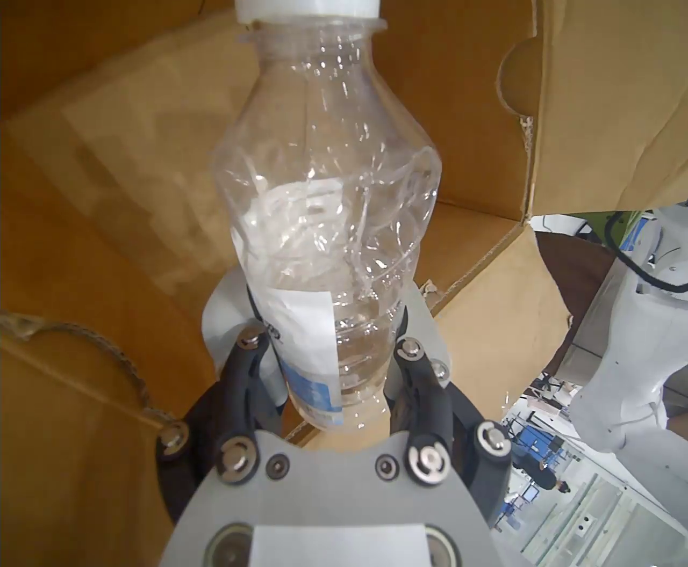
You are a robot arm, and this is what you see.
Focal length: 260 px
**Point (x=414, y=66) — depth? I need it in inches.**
8.8 in

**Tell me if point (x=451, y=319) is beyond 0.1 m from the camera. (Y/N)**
Y

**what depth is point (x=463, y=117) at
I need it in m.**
0.216 m

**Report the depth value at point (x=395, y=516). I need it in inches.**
2.0 in

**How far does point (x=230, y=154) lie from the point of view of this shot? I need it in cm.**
6.6 cm

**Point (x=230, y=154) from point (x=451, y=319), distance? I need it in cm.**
19.2 cm

